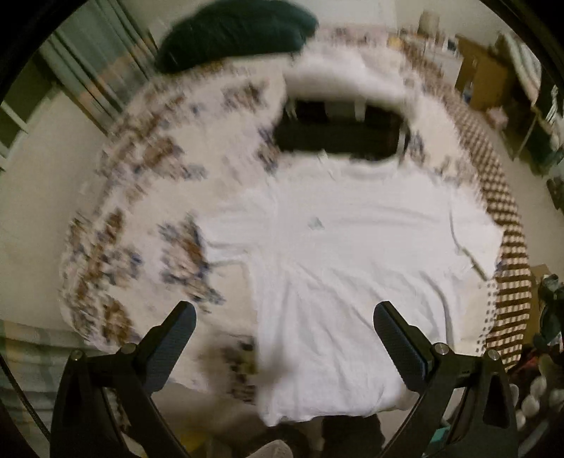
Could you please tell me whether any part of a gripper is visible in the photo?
Yes, black gripper fingers are visible near the bottom of the photo.
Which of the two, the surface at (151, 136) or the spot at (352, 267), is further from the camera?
That's the surface at (151, 136).
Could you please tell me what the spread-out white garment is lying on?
The white garment is lying on a bed with a patterned cover.
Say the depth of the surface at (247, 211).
Roughly 52.8 centimeters.
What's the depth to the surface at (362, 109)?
43.4 centimeters, roughly.
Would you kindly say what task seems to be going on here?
It looks like someone or a robot is handling laundry, perhaps getting ready to fold a garment.
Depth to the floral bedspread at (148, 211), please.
Approximately 59.2 centimeters.
